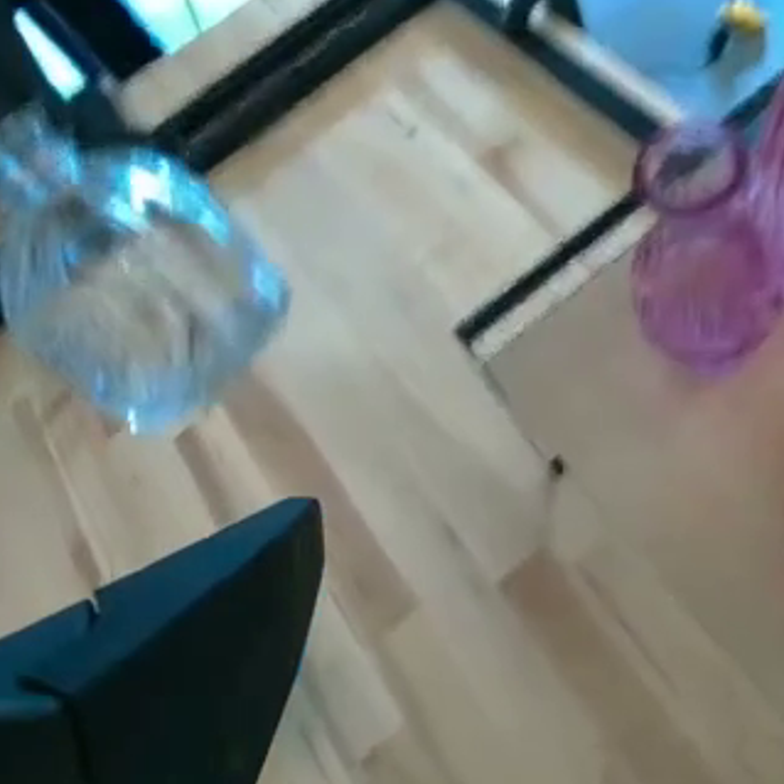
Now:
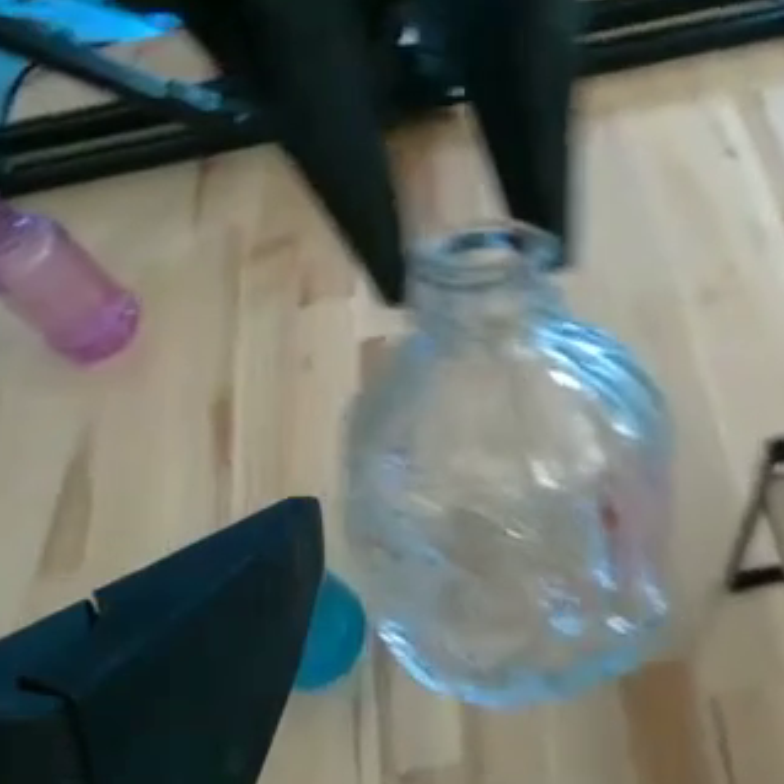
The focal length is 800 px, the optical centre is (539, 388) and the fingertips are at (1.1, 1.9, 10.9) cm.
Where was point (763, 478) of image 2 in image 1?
[477, 366]
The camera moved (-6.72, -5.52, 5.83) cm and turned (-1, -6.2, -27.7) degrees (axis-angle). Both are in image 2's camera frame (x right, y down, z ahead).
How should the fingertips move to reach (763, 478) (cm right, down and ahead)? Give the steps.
Same point in image 1: (477, 366)
Lens distortion: small
Corrected for the turn = (477, 366) rotated by (1, 6.2, 27.7) degrees = (581, 347)
Parallax in x = 581 - 763 = -182 px
Pixels from centre = 581 - 539 = 42 px
Depth = (focal length * move right - pixels from centre * move ahead) / parallax = (800 * (-6.72) - 42 * 5.83) / (-182) = (-5376 - 244.86) / (-182) = -5620.86 / (-182) = 30.9 cm
Right of the camera = (x - centre x) * depth / focal length = (763 - 539) * 30.9 / 800 = 8.7 cm
Down from the camera = (y - centre y) * depth / focal length = (478 - 388) * 30.9 / 800 = 3.5 cm
From the fingertips = (right, down, depth) - fingertips = (8.7, 3.5, 30.9) - (1.1, 1.9, 10.9) = (7.6, 1.6, 20.0) cm
Would the fingertips close on that exact spot? no
